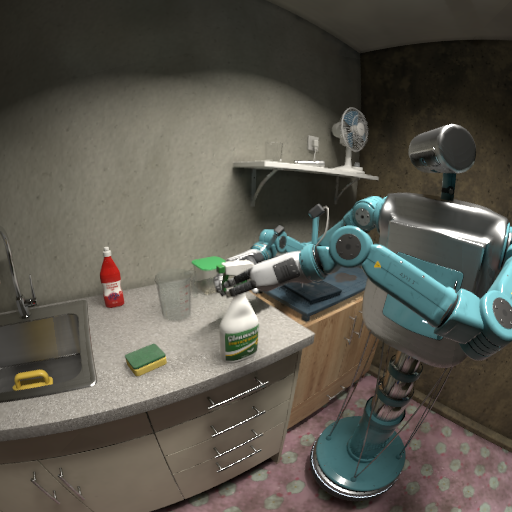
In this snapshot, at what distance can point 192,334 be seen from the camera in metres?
0.76

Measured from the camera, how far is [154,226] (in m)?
1.01

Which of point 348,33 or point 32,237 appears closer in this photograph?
point 32,237

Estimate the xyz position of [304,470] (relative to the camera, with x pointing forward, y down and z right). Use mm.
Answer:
(1038, 1122, 254)

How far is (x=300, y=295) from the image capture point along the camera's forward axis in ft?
3.74

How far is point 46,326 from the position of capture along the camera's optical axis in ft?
2.37

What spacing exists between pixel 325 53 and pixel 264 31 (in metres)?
0.48

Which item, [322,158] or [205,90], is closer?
[205,90]

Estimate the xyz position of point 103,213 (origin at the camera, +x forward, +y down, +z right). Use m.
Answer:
(0.876, -0.162, -0.580)

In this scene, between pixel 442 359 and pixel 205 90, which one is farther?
pixel 205 90

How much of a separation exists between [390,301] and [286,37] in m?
1.40

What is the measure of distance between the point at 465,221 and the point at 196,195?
0.98m

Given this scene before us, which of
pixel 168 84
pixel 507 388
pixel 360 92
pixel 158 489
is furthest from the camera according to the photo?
pixel 360 92

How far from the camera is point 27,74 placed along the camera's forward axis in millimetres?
521

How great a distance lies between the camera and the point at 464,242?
47.5 cm

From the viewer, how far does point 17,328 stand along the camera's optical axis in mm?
648

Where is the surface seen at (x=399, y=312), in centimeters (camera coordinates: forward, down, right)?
(62.9, 15.3, 38.9)

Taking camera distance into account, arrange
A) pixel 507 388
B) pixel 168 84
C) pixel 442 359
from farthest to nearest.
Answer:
1. pixel 507 388
2. pixel 168 84
3. pixel 442 359

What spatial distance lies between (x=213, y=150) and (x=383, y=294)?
880 mm

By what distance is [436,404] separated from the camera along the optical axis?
51.58 inches

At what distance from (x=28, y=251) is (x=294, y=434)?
161.0cm

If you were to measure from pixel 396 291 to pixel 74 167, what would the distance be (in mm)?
1030

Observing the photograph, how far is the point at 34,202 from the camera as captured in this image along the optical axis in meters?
0.70
